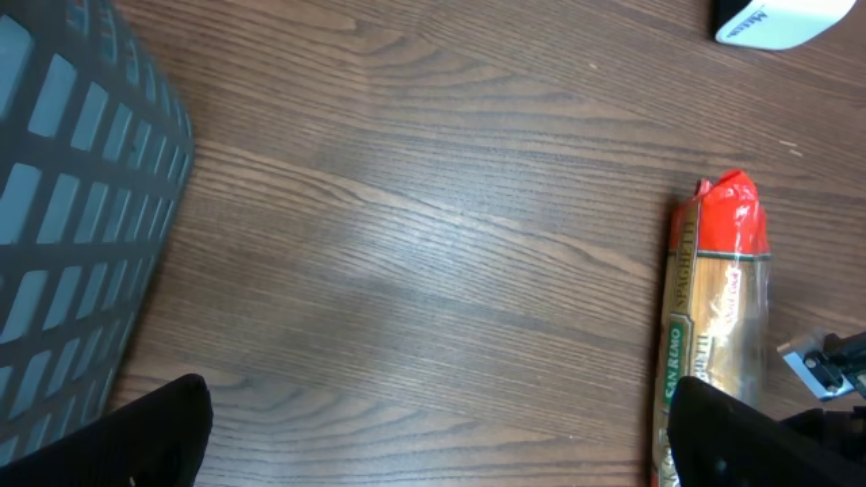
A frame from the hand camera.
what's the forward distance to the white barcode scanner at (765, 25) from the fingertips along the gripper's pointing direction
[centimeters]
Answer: 34.2 centimeters.
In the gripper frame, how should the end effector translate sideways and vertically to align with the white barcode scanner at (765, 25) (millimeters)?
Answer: Go 279 millimeters to the right and 77 millimeters up.
